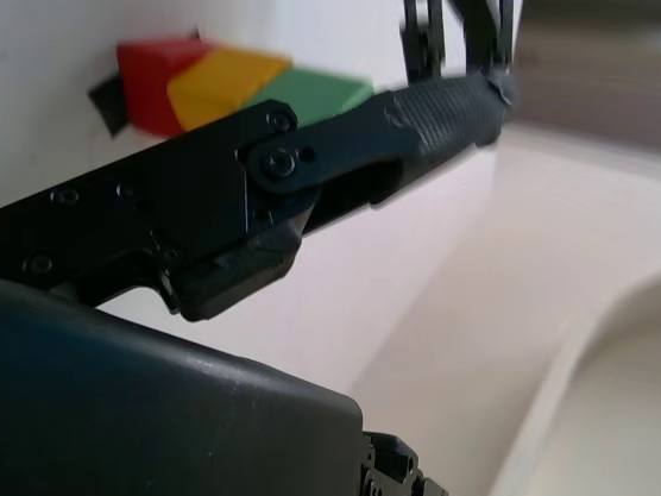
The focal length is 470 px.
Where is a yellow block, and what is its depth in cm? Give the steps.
Pixel: (214, 88)
Edge pixels: (176, 114), (261, 54)
Size in the image = √((261 − 176)² + (114 − 54)²) = 104 px
Actual size ≈ 5.5 cm
Distance from the camera = focal length × actual size / size in the image = 470 × 5.5 / 104 = 24.9 cm
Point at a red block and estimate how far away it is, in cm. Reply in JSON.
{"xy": [149, 64], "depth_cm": 25.1}
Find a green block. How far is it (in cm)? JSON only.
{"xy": [318, 95], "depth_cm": 22.2}
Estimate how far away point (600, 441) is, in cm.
78.8
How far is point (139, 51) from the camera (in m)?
0.252
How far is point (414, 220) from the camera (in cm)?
69.9
